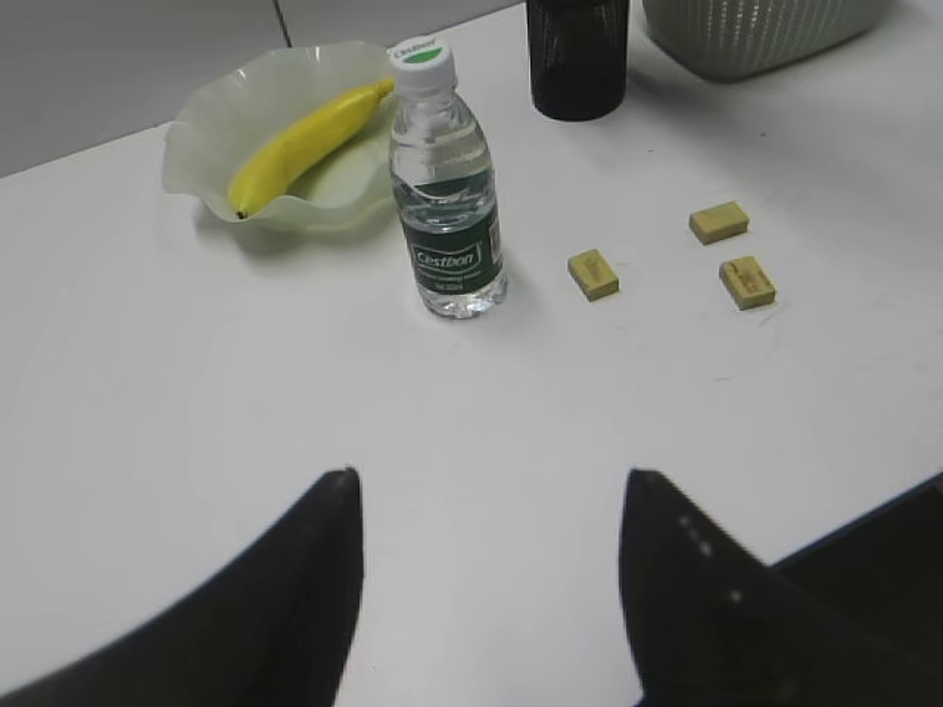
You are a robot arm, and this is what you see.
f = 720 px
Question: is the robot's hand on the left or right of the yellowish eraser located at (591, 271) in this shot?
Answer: Left

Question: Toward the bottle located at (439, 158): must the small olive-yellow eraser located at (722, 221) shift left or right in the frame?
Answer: Left

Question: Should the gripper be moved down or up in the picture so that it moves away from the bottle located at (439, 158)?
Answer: Down

